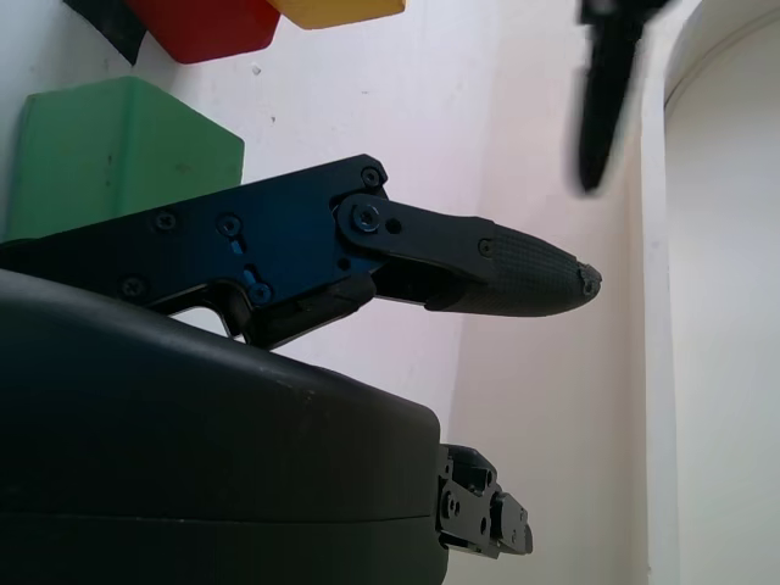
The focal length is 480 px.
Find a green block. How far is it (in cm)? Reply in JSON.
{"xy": [112, 149], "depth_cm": 12.8}
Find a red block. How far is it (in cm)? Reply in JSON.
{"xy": [199, 31], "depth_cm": 18.0}
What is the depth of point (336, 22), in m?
0.194
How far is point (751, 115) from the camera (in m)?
0.877
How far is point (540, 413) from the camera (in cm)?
77.3
